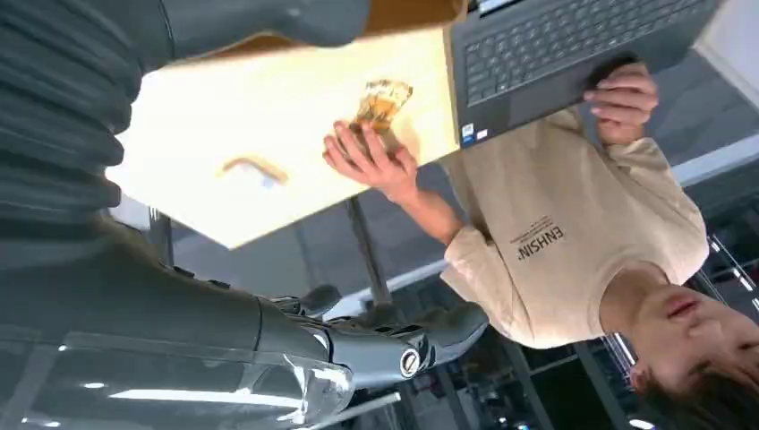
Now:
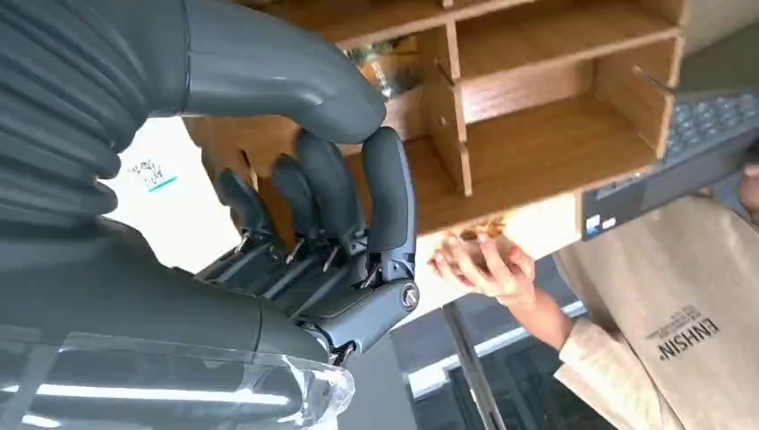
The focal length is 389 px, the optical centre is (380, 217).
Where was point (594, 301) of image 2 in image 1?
[474, 209]
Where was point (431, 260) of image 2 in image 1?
[326, 151]
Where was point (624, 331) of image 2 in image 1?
[494, 235]
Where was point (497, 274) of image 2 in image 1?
[380, 168]
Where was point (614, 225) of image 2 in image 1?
[487, 136]
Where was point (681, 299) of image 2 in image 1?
[541, 211]
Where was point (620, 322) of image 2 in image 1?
[492, 229]
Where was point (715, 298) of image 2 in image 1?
[565, 211]
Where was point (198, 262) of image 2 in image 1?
hidden
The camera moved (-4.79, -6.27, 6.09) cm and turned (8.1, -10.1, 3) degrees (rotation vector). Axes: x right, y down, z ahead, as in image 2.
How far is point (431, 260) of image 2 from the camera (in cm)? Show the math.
In image 1: (326, 151)
Lens distortion: small
Without the rotation = (326, 151) rotated by (-8.1, 10.1, -3) degrees = (393, 208)
Parallax in y = 208 - 260 = -52 px
Pixels from centre = 208 - 217 = -9 px
Depth = (focal length * move down - pixels from centre * move ahead) / parallax = (389 * (-6.27) - (-9) * 6.09) / (-52) = (-2439.03 - (-54.81)) / (-52) = -2384.22 / (-52) = 45.9 cm
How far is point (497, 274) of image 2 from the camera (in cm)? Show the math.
In image 1: (380, 168)
Lens distortion: small
Without the rotation = (380, 168) rotated by (-8.1, 10.1, -3) degrees = (448, 221)
Parallax in y = 221 - 274 = -53 px
Pixels from centre = 221 - 217 = 4 px
Depth = (focal length * move down - pixels from centre * move ahead) / parallax = (389 * (-6.27) - 4 * 6.09) / (-53) = (-2439.03 - 24.36) / (-53) = -2463.39 / (-53) = 46.5 cm
